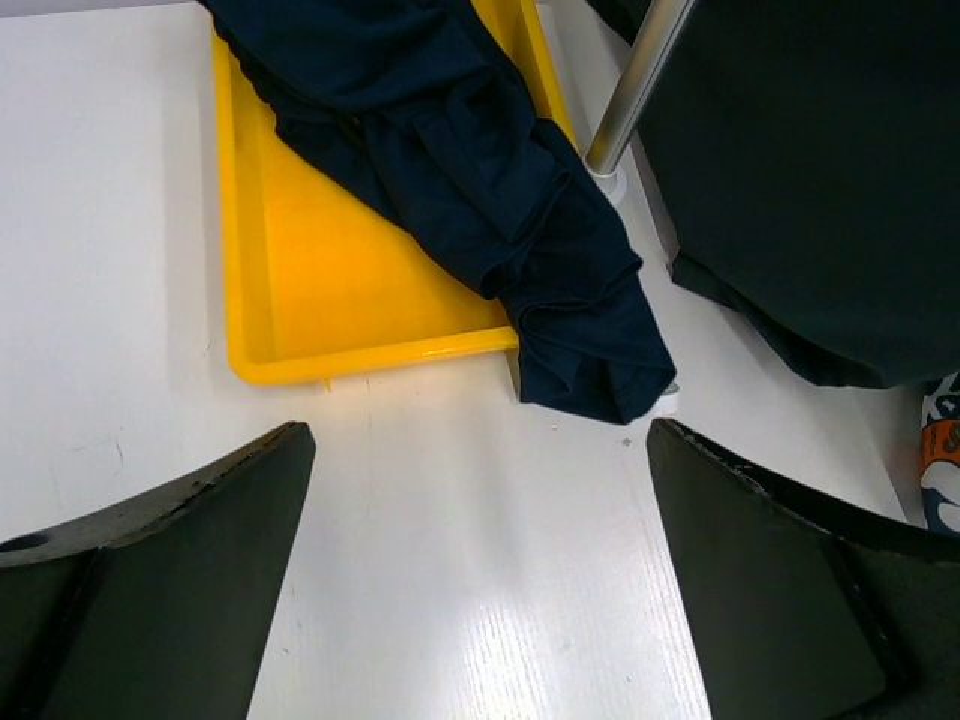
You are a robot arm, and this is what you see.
- L/R of the dark fabric at pixel column 395, row 96 w.r.t. gripper: left
- end effector tip to the yellow tray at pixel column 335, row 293 distance: 11.7 in
- forward gap from the fingertips along the tool axis to the dark fabric at pixel column 395, row 96: 13.3 in
